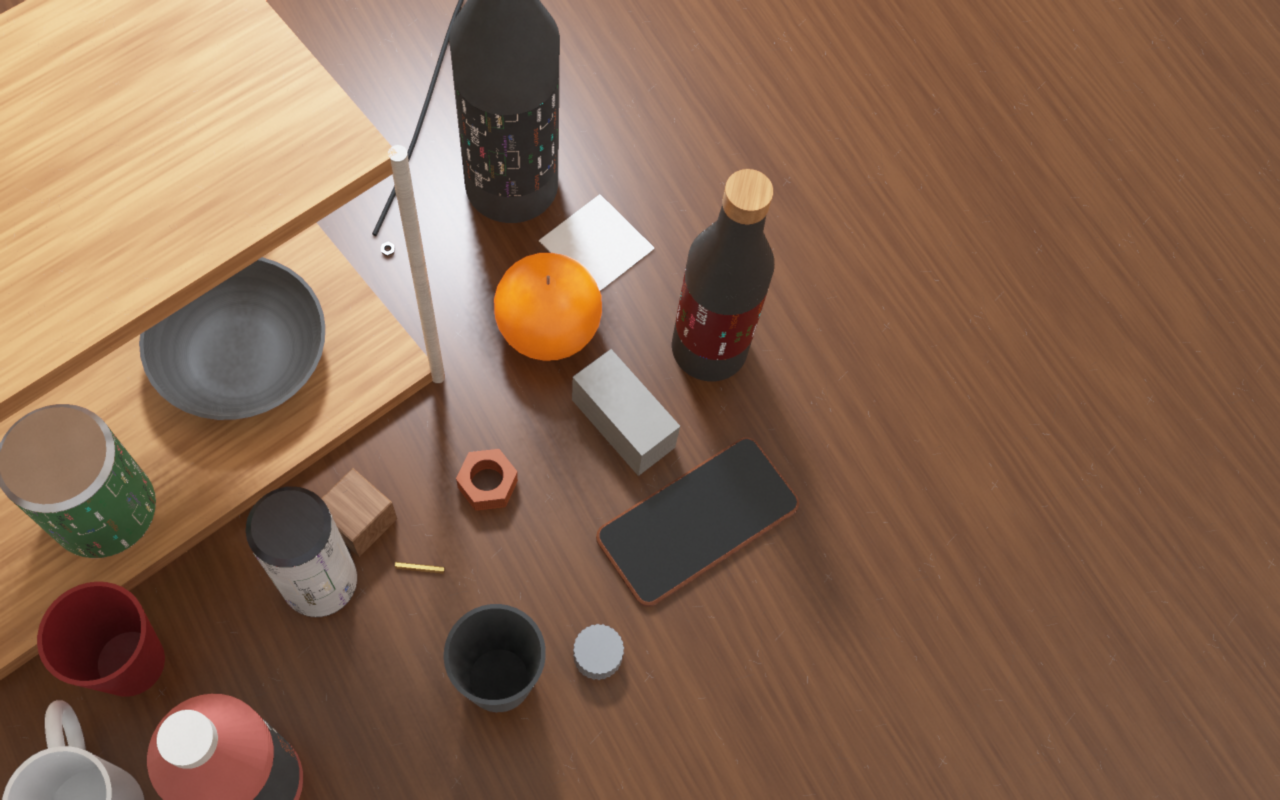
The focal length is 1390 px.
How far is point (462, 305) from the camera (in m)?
1.08
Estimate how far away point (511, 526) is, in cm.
101.5
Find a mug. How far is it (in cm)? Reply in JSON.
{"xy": [69, 767], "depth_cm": 90.6}
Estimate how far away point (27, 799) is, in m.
0.88
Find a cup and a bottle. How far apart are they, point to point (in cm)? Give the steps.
Cup: pixel (100, 640), depth: about 95.1 cm
Bottle: pixel (221, 754), depth: about 78.7 cm
Offset across the image: about 13.7 cm
Depth offset = 95.1 - 78.7 = 16.4 cm
Total distance = sqrt(offset across the image^2 + depth offset^2) = sqrt(13.7^2 + 16.4^2) = 21.4 cm
